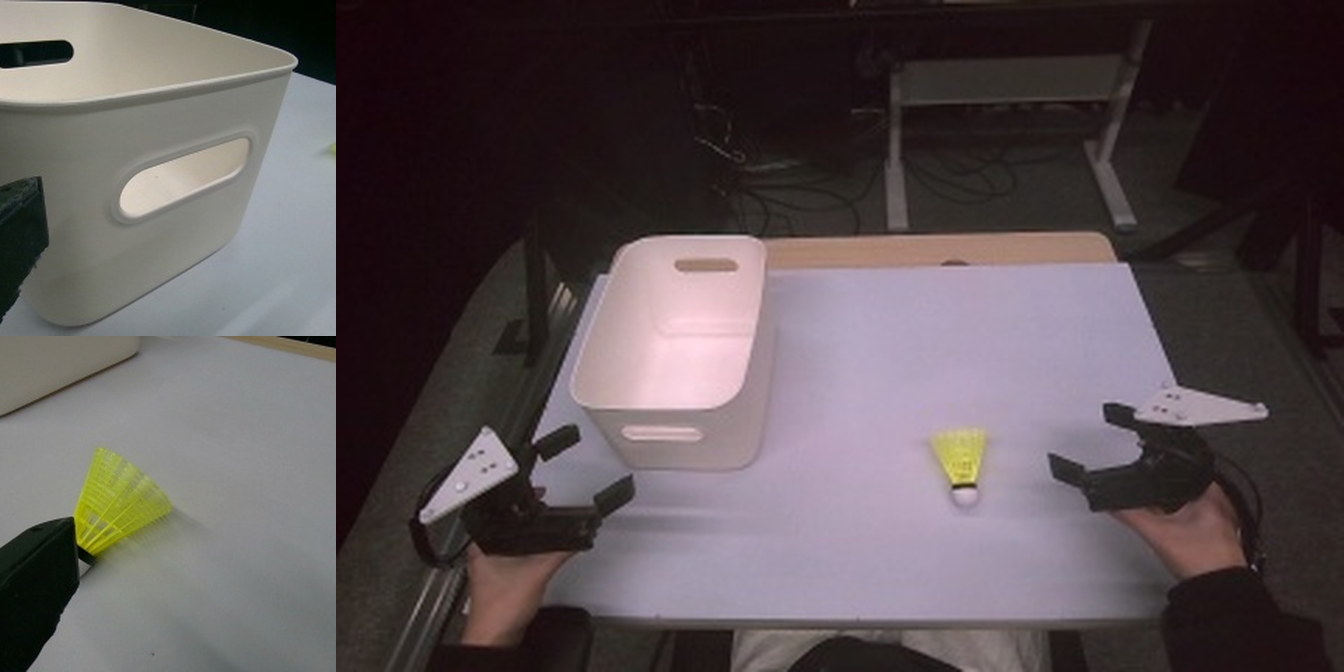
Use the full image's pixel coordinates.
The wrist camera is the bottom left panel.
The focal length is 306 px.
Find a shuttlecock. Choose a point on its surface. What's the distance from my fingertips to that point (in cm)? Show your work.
Where the fingertips would meet: at (219, 521), depth ≈ 11.2 cm
Shuttlecock: at (117, 503), depth ≈ 18.2 cm
Forward = object depth − fingertip depth = 18.2 − 11.2 = 7.0 cm
Right of the fingertips ≈ -5.6 cm
Down from the fingertips ≈ -0.7 cm
Distance = √(forward² + right² + down²) = √(7.0² + (-5.6)² + (-0.7)²) = 9.0 cm
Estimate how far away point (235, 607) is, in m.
0.171
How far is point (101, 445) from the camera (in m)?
0.289
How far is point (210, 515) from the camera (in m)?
0.218
